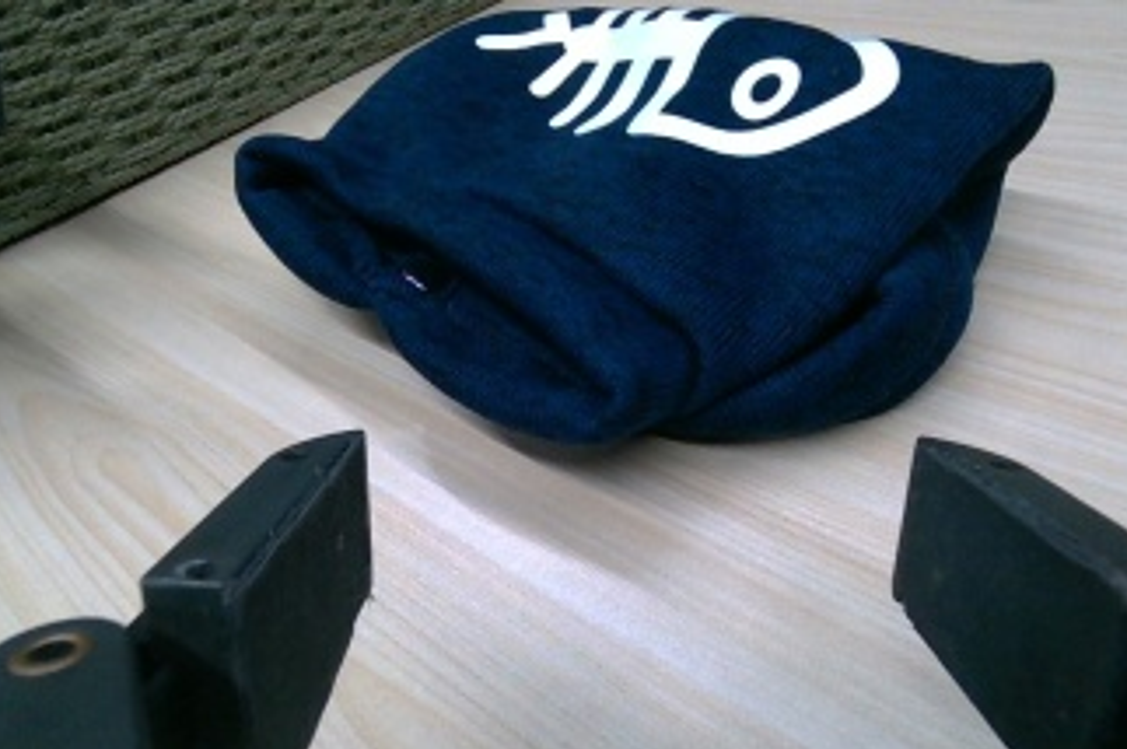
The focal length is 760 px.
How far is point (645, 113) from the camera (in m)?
0.227
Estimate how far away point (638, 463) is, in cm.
18.7
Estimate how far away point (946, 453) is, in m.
0.089
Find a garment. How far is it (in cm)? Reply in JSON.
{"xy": [659, 211], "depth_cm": 19.0}
